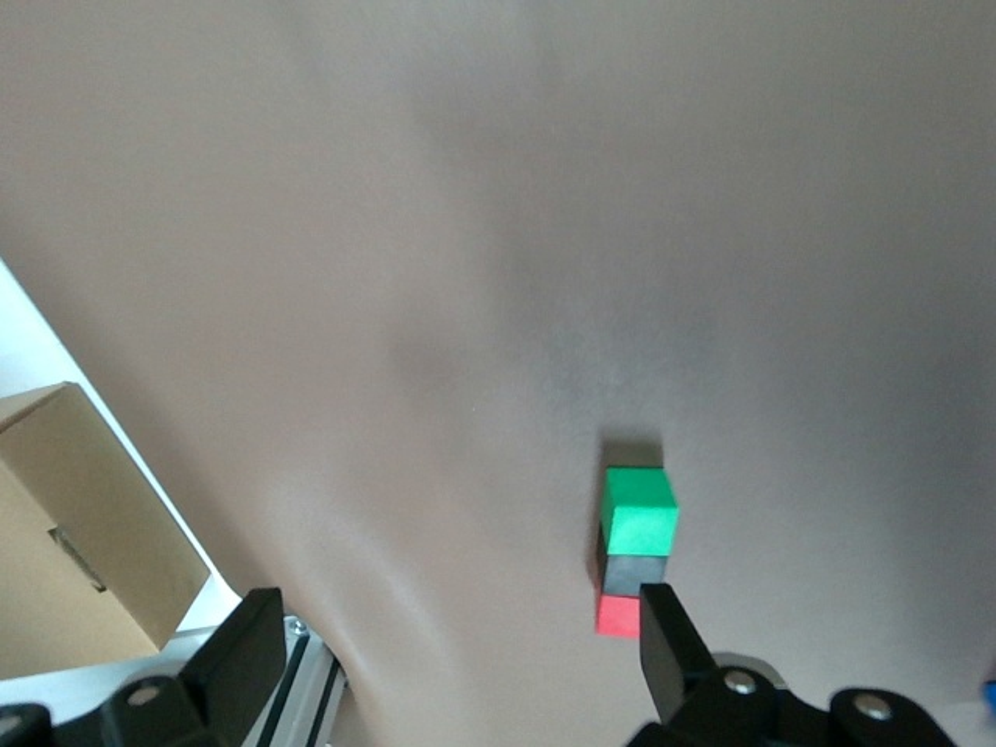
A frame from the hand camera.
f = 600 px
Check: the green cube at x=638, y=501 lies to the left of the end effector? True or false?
false
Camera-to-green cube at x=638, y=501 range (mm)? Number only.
326
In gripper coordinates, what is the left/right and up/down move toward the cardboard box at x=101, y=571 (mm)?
215 to the left, 72 down
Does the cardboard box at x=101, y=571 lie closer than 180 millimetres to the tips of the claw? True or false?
false
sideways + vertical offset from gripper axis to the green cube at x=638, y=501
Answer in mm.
86 to the right, 27 down
